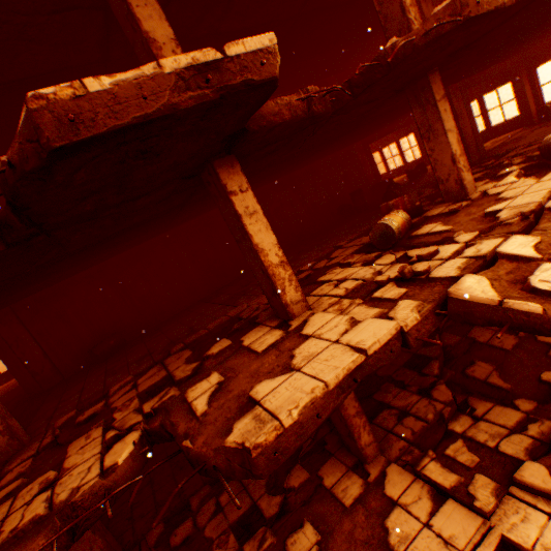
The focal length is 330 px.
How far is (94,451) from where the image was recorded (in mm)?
4312

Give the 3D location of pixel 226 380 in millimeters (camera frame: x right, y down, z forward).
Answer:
(-645, 1430, 4425)

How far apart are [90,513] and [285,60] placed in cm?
1228

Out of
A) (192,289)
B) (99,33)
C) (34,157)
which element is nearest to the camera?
(34,157)

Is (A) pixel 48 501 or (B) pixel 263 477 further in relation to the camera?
(A) pixel 48 501

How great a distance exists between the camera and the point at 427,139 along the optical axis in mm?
7279

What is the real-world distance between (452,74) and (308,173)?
661cm

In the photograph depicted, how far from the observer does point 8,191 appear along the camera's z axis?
2.71 meters

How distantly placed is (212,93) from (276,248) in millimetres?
2603

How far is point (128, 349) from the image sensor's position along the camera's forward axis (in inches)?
390

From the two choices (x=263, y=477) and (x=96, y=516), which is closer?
(x=263, y=477)

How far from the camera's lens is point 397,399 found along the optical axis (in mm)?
6964

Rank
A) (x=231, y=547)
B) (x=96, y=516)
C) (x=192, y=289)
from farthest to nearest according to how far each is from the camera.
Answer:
(x=192, y=289) → (x=231, y=547) → (x=96, y=516)

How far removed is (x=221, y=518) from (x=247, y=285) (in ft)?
19.7

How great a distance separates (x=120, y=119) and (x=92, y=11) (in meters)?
4.75

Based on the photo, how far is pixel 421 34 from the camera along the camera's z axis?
4543mm

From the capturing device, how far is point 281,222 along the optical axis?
45.6 ft

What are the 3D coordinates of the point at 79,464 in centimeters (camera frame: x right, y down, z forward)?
(-244, 237, 414)

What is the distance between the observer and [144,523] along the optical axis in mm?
7145

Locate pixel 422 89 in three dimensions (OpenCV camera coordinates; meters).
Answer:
(3.04, -3.81, 6.88)

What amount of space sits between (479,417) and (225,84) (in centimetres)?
656

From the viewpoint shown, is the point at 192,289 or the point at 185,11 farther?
the point at 192,289

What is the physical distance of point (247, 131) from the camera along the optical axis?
13.7ft
